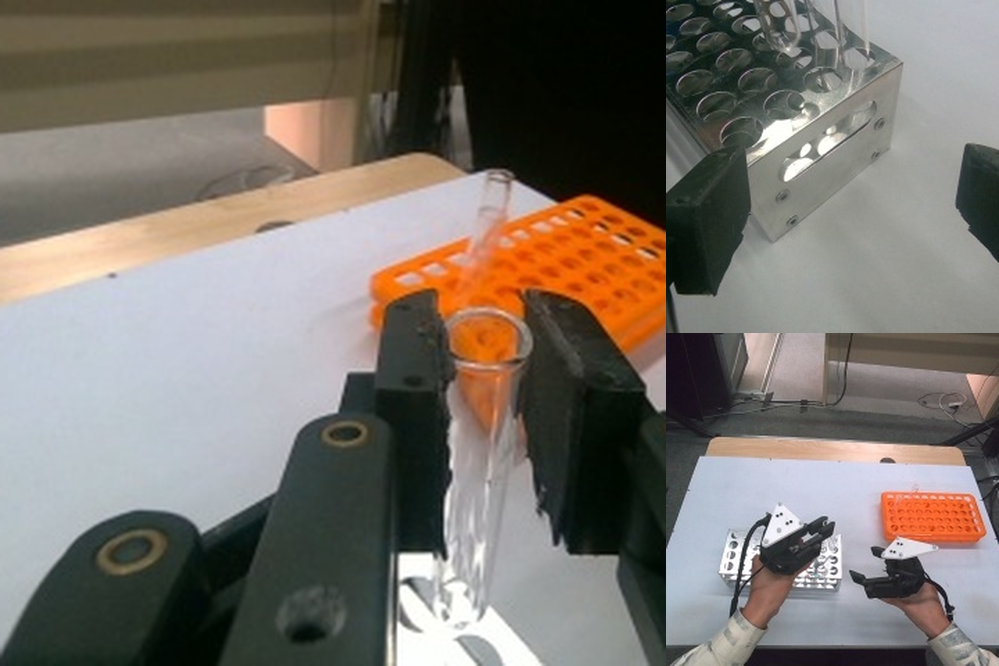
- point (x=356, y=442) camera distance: 7.3 cm
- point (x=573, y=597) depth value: 25.8 cm
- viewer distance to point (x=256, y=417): 33.6 cm
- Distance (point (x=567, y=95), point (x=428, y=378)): 133.7 cm
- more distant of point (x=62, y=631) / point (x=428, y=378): point (x=428, y=378)
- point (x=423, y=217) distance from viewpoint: 52.7 cm
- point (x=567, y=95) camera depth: 121.7 cm
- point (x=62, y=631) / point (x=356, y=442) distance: 3.4 cm
